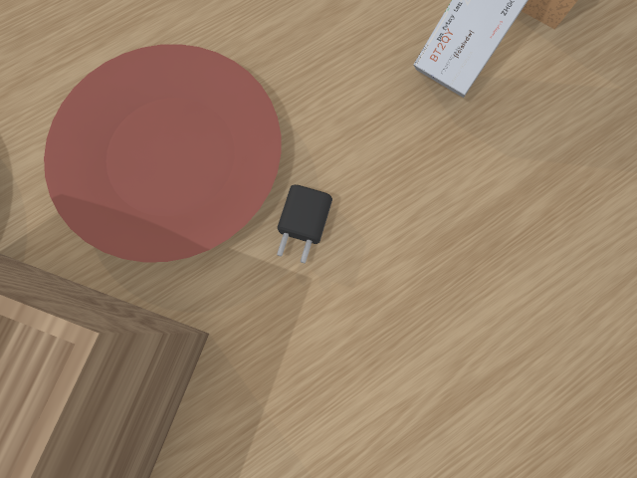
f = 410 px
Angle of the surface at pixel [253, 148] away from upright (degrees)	66
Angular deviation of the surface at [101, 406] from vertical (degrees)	0
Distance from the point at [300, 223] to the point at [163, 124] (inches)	6
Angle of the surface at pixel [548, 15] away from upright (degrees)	0
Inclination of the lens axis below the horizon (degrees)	77
